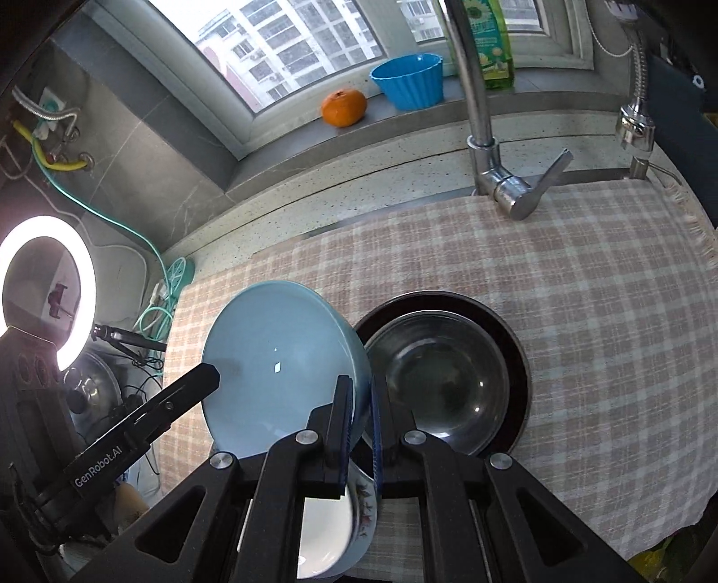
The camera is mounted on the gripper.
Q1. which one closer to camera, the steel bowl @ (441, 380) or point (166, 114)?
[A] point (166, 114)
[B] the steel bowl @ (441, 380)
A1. [B]

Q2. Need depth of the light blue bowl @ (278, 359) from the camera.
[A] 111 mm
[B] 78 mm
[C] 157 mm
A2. [C]

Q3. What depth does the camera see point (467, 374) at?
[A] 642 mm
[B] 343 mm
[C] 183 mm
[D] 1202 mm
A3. [C]

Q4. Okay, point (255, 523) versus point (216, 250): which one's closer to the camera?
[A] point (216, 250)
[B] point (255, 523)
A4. [B]

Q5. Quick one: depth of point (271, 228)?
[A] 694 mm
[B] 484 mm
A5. [B]

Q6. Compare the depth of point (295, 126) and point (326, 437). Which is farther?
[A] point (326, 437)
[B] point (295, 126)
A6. [B]

